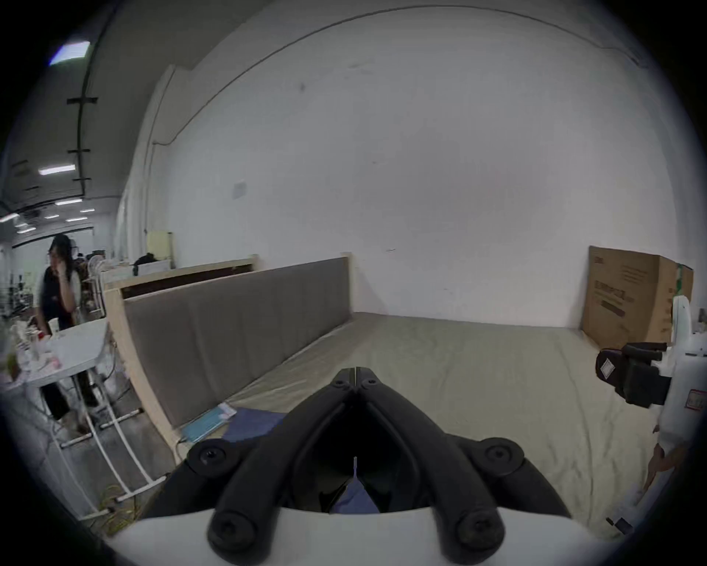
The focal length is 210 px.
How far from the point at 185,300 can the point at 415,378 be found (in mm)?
708

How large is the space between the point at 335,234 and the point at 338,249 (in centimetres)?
9.7

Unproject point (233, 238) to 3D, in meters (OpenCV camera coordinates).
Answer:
(-1.126, -0.422, 1.731)

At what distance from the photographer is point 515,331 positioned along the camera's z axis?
86.5cm

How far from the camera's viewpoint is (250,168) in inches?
59.54

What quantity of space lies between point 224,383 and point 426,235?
113.7cm

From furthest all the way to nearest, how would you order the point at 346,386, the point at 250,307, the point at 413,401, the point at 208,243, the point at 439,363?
the point at 208,243
the point at 439,363
the point at 250,307
the point at 413,401
the point at 346,386

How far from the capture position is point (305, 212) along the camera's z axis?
54.11 inches

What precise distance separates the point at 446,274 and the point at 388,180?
63.4 cm

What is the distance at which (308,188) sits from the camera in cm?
133.3

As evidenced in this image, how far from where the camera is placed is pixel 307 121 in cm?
123.0

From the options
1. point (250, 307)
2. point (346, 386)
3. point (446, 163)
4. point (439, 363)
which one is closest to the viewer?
point (346, 386)

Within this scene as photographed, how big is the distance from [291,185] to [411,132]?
0.897 m

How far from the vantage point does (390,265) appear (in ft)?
3.985

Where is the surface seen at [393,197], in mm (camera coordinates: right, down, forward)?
(230, -499, 1128)

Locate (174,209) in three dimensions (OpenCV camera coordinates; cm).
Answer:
(-273.7, -113.9, 229.9)

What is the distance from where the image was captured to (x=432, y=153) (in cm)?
98.0

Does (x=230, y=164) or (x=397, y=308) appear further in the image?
(x=230, y=164)

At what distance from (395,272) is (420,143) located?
2.576 feet

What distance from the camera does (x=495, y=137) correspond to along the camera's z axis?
0.798 meters

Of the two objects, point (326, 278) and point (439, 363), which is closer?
point (439, 363)

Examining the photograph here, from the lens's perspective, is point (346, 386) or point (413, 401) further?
point (413, 401)

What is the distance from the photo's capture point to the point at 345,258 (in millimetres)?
1228
